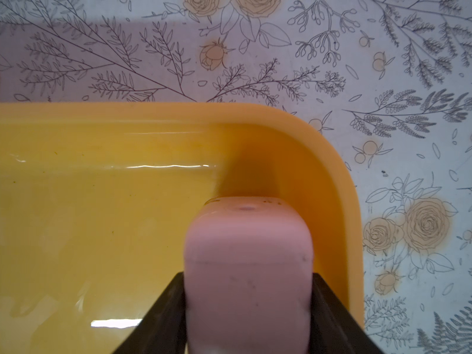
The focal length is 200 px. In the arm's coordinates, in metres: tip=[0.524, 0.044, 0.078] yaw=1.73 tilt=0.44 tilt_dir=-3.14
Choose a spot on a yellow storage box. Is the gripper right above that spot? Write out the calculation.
Yellow storage box: pixel (344, 196)
Going straight down, the gripper lands at: (238, 240)
Gap right in the picture: about 0.042 m
Gap up in the picture: about 0.042 m
Picture right, in the arm's axes = (cos(yaw), sin(yaw)) = (cos(1.73), sin(1.73)) = (-0.159, 0.987)
Picture up, in the arm's axes = (-sin(yaw), cos(yaw)) = (-0.987, -0.159)
Move = gap right * picture right + gap up * picture up = 0.042 * (-0.159, 0.987) + 0.042 * (-0.987, -0.159) = (-0.048, 0.035) m
Goal = tip + move = (0.524, 0.044) + (-0.048, 0.035) = (0.476, 0.079) m
Distance to move = sqrt((-0.048)^2 + 0.035^2) = 0.059 m
Lined up (within 0.02 m)? 0.059 >= 0.02, so no
